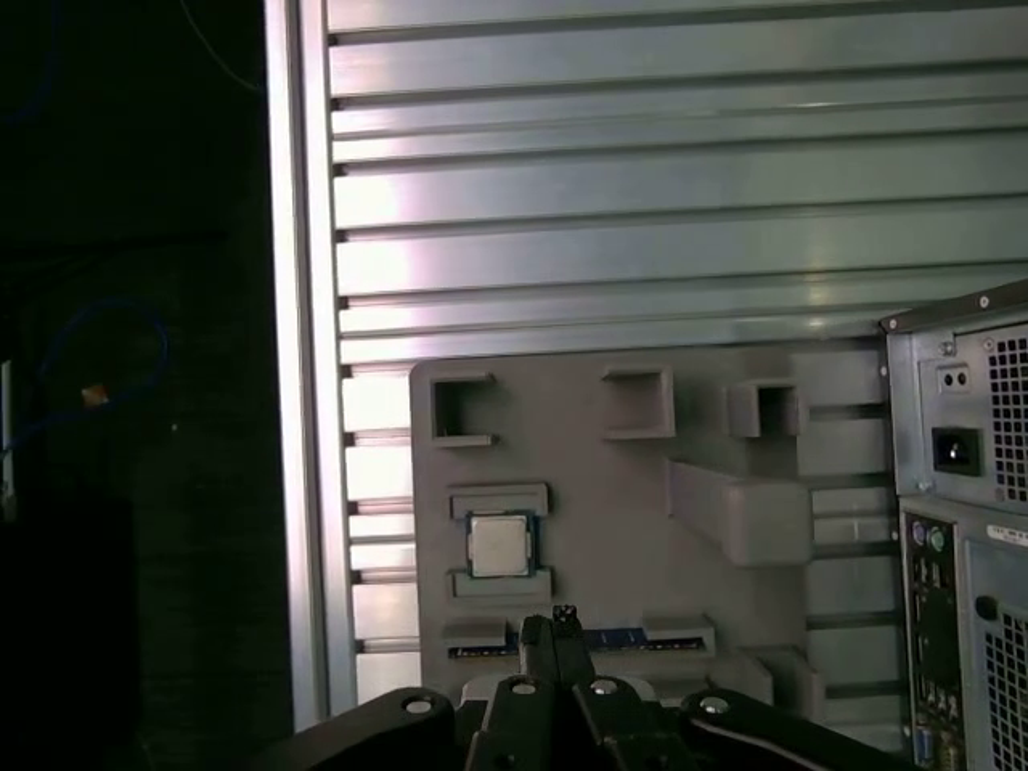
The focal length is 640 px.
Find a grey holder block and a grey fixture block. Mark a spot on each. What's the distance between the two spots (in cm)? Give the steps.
Grey holder block: at (758, 521), depth ≈ 22.0 cm
Grey fixture block: at (762, 408), depth ≈ 35.2 cm
Difference across the image ≈ 6.4 cm
Depth difference = 35.2 - 22.0 = 13.2 cm
Straight-line distance = √(difference across the image² + depth difference²) = √(6.4² + 13.2²) = 14.7 cm
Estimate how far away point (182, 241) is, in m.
1.239
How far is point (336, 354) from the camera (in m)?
0.373
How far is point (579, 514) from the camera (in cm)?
36.0
